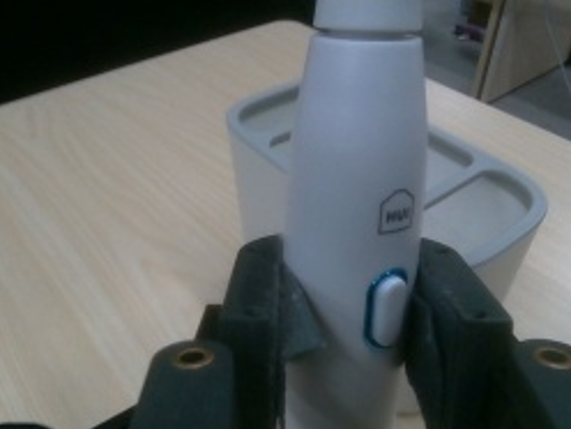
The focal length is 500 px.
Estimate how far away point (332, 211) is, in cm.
8.1
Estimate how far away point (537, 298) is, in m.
0.302
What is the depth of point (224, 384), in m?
0.064
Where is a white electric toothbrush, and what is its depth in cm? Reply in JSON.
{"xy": [360, 132], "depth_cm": 7.7}
